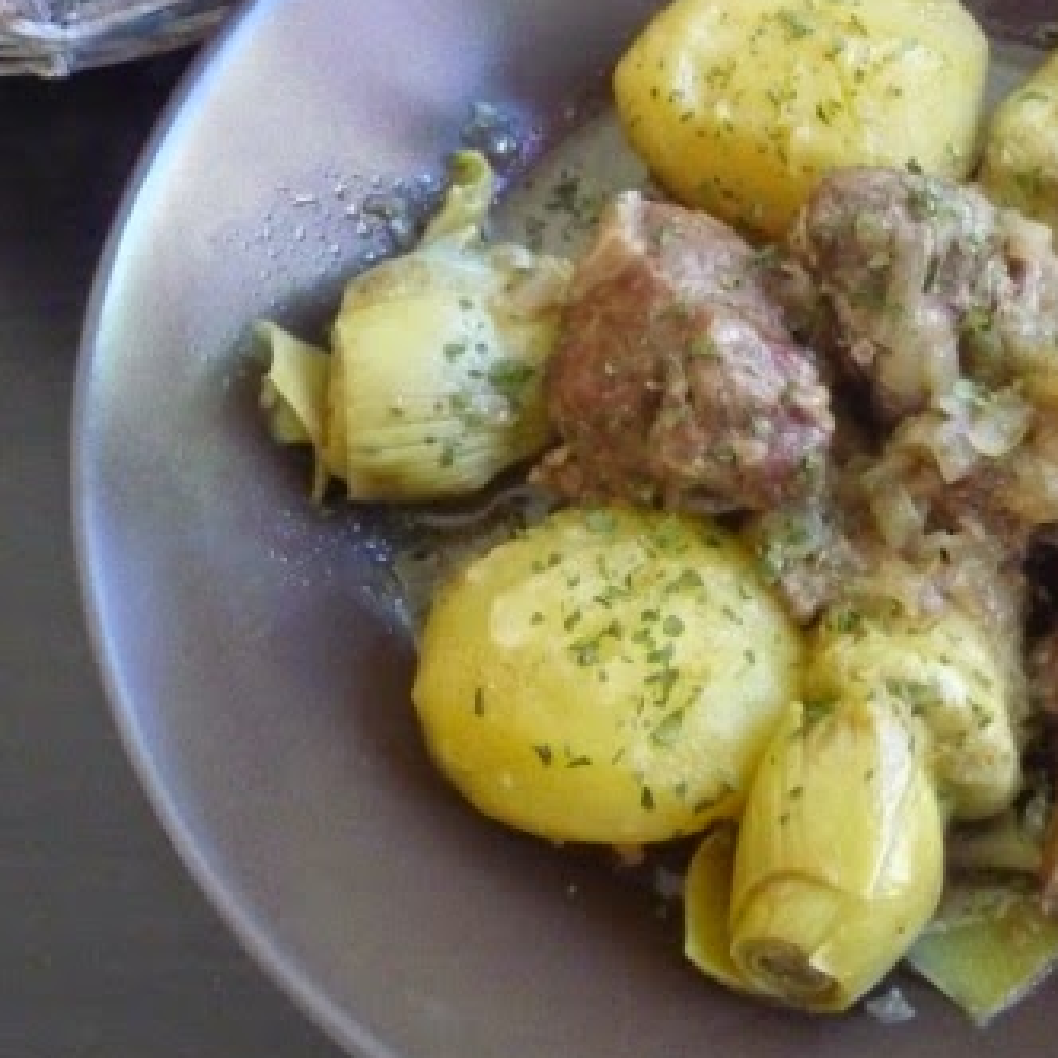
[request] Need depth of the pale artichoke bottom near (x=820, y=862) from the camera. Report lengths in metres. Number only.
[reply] 0.425
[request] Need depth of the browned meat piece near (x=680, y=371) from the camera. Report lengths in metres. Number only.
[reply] 0.457
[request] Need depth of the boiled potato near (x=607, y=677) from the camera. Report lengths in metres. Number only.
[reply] 0.442
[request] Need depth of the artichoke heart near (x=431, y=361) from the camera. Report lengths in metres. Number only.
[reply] 0.471
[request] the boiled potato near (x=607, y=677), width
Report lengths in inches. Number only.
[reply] 2.0
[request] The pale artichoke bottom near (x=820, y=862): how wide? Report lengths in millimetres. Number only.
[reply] 33
